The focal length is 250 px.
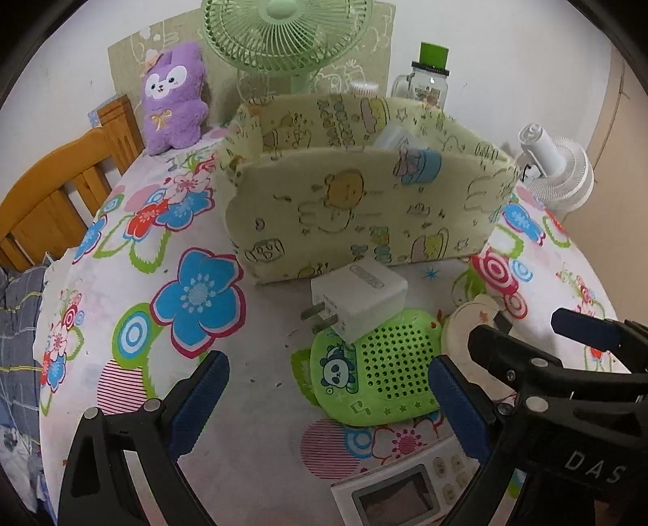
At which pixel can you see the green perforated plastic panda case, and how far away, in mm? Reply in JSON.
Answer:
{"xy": [376, 368], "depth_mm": 141}

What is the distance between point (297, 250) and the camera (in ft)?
0.486

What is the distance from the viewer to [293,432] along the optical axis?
0.399 feet

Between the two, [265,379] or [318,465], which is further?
[265,379]

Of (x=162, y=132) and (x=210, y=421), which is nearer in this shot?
(x=210, y=421)

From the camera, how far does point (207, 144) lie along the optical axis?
340mm

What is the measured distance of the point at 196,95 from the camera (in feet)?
0.976

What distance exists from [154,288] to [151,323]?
0.108 feet

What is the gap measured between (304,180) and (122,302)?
7.53 inches

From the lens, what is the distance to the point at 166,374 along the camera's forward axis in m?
0.135

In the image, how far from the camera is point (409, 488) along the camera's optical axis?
87 millimetres

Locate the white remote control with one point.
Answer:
(405, 493)

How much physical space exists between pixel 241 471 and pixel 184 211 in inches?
9.74

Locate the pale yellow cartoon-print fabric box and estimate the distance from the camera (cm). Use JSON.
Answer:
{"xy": [364, 211], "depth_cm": 12.9}

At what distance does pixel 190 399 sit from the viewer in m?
0.071

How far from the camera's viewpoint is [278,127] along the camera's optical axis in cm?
20.6

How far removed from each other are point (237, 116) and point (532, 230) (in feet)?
1.138

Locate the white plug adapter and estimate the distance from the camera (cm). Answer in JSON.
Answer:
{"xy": [359, 299], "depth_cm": 13.4}

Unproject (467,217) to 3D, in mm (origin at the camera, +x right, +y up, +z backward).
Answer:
(96, 45, -148)

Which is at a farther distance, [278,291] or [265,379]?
[278,291]

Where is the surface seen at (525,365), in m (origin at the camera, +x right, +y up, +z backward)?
(0.072, -0.030, -0.066)
